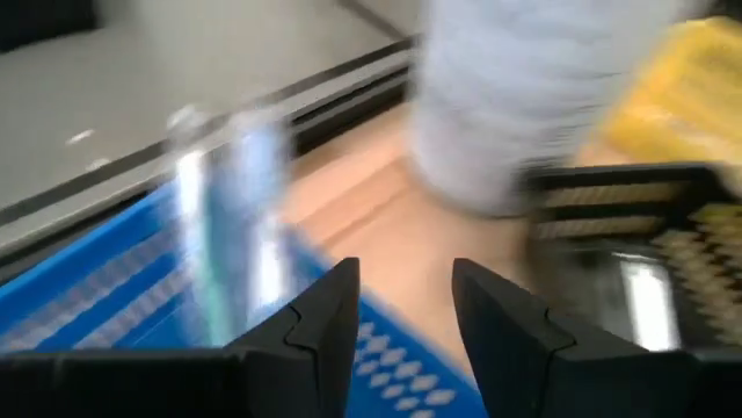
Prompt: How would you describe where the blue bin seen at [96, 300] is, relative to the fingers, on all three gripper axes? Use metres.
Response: 0.119 m left, 0.027 m down, 0.029 m forward.

